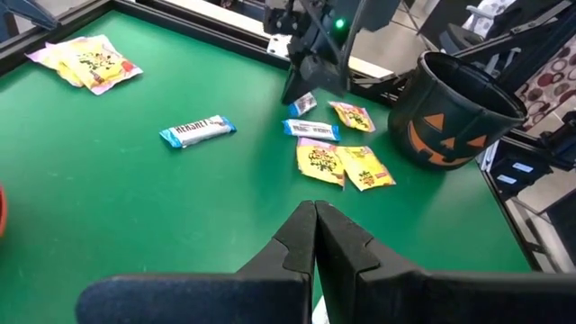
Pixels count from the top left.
[request] Which side should I shove the black bucket at column 454, row 112 from, left or right, so it slides out of the frame across the more distant side edge?
[reply] right
[request] At the same distance, could all of the black bucket at column 454, row 112 be captured in a frame sized to just contain the yellow packet at column 320, row 166?
[reply] no
[request] Suppose a gap were cut just big enough for the yellow packet at column 320, row 166 to drop through. Could the black bucket at column 454, row 112 be dropped through it?
[reply] no
